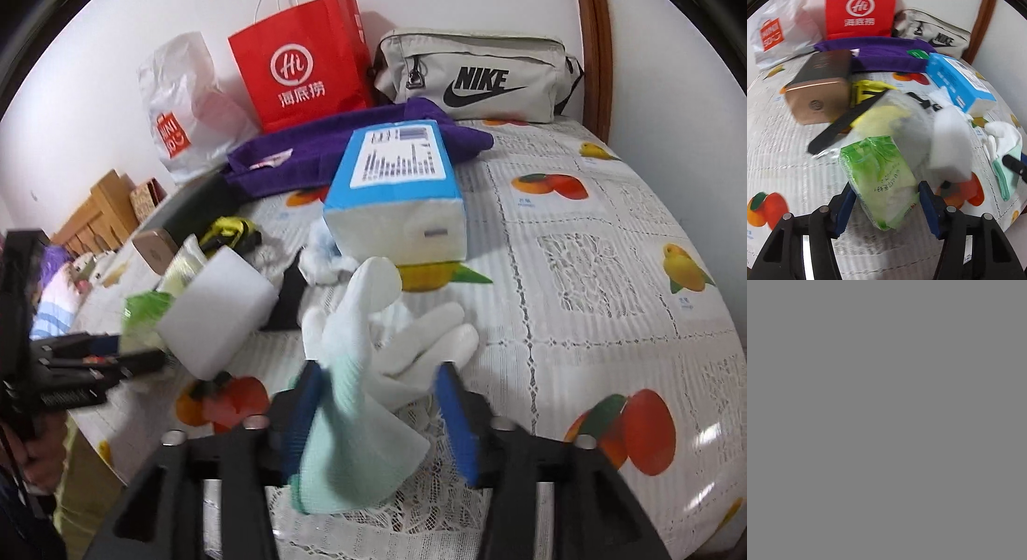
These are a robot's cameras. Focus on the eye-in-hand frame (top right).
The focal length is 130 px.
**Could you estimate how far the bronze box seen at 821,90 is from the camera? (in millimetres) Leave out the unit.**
127

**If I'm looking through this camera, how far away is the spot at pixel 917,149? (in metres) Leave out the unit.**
0.154

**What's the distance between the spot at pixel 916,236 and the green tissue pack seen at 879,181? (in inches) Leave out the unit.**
3.0

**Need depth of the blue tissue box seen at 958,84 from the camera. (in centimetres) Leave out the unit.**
19.7

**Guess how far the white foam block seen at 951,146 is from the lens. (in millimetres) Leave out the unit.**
119

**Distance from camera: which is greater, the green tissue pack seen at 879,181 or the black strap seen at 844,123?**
black strap

